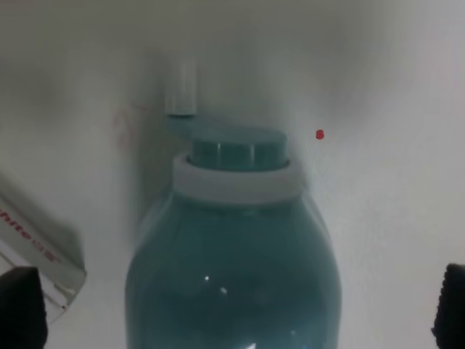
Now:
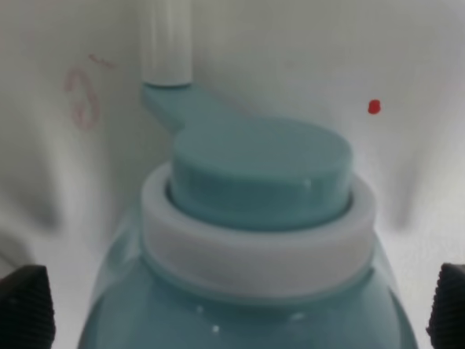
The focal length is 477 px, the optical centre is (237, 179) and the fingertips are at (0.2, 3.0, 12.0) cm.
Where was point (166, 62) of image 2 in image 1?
[181, 102]
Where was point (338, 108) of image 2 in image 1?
[295, 135]
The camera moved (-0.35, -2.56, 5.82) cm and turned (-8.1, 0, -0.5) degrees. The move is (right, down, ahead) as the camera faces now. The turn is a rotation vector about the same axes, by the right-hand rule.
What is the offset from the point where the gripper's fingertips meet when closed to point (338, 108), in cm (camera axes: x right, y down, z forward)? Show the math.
Match in image 1: (295, 135)
Lens distortion: small
Without the rotation = (295, 135) rotated by (8.1, 0, 0.5) degrees = (297, 66)
Shift in y = 66 - 108 = -42 px
Pixels from centre = 66 - 179 = -113 px
Depth = (focal length * move down - pixels from centre * move ahead) / shift = (477 * (-2.56) - (-113) * 5.82) / (-42) = (-1221.12 - (-657.66)) / (-42) = -563.46 / (-42) = 13.4 cm
Right of the camera = (x - centre x) * depth / focal length = (338 - 237) * 13.4 / 477 = 2.8 cm
Down from the camera = (y - centre y) * depth / focal length = (108 - 179) * 13.4 / 477 = -2.0 cm
From the fingertips = (right, down, depth) - fingertips = (2.8, -2.0, 13.4) - (0.2, 3.0, 12.0) = (2.6, -5.0, 1.4) cm
Would the fingertips close on that exact spot? no
